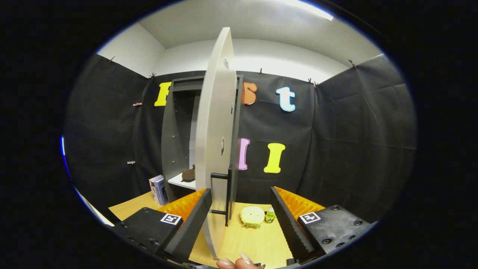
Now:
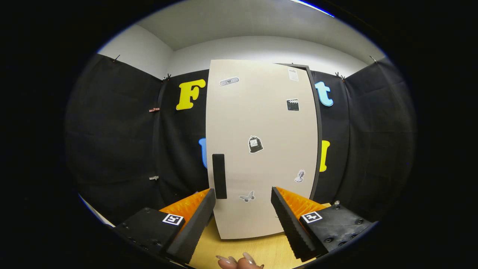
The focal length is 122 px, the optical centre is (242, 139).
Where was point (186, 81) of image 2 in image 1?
[165, 81]
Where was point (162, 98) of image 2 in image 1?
[144, 95]
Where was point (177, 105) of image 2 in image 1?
[155, 101]
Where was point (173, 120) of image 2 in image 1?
[150, 113]
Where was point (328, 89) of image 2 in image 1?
[292, 94]
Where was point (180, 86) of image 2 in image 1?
[160, 85]
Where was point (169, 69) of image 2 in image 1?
[156, 68]
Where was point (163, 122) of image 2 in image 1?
[143, 115]
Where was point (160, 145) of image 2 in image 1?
[139, 135]
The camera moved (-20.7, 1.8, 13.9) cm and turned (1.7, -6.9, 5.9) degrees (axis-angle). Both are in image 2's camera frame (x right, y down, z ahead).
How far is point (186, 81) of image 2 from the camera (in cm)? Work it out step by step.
Same point in image 1: (165, 81)
Lens distortion: too large to triangulate
Depth ~ 80.4 cm
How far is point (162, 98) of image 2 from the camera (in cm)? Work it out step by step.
Same point in image 1: (144, 95)
Lens distortion: too large to triangulate
Depth ~ 82.7 cm
